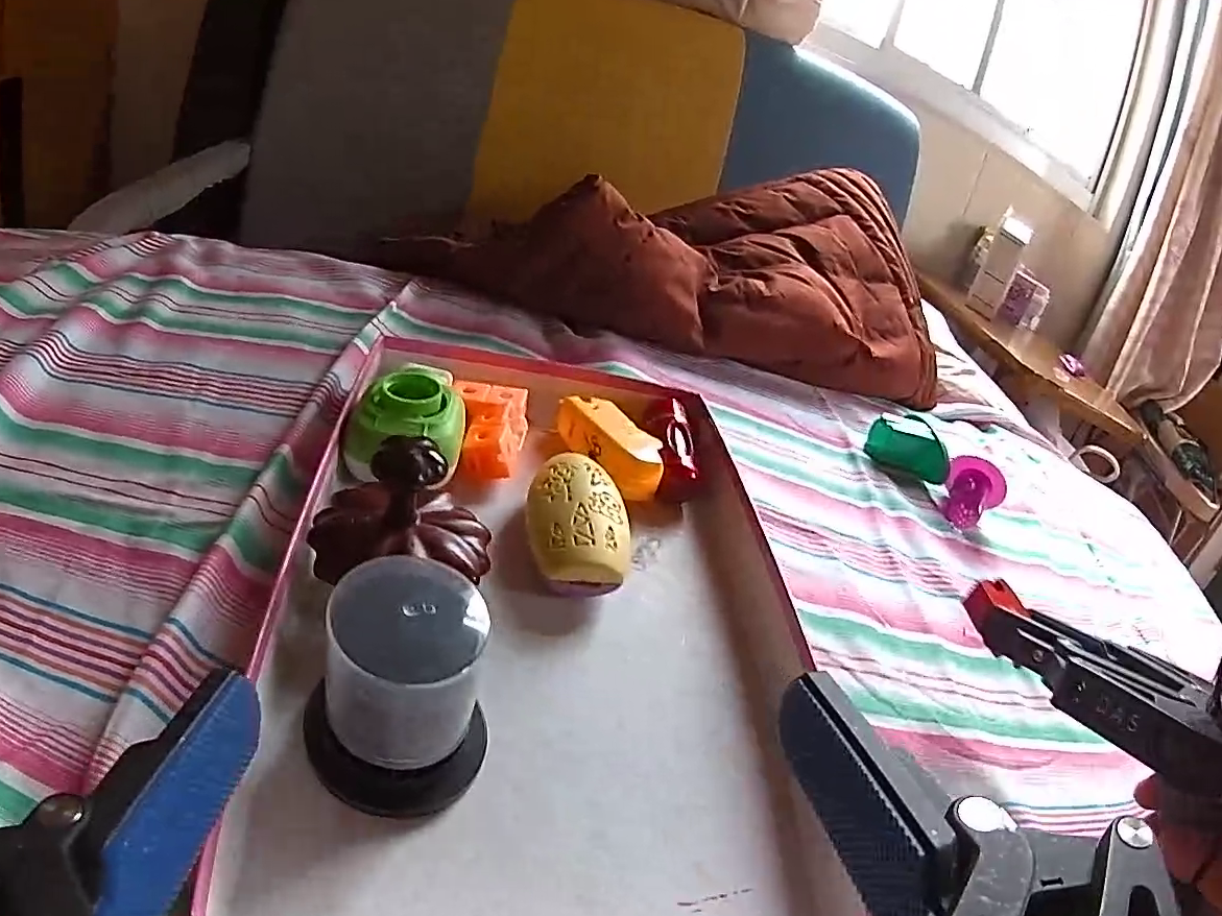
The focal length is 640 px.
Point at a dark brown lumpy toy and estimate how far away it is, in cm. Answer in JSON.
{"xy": [392, 514], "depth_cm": 21.4}
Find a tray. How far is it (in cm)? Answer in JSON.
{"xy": [636, 825], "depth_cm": 18.4}
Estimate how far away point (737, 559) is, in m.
0.283
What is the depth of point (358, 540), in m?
0.212
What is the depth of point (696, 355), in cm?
47.9
